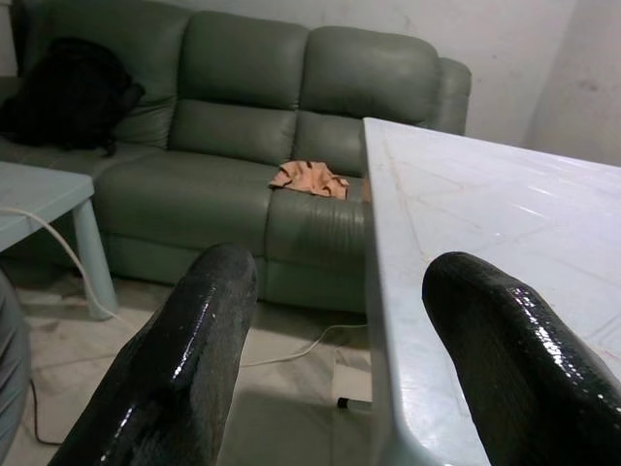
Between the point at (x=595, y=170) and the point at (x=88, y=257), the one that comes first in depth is the point at (x=595, y=170).
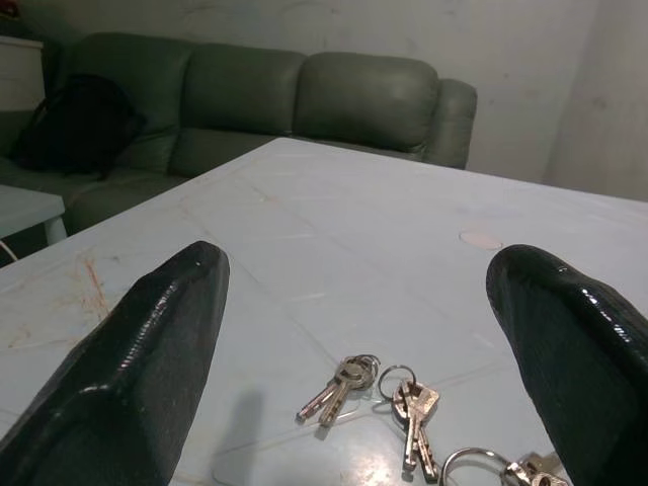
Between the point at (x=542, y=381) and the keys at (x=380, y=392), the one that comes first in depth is the point at (x=542, y=381).
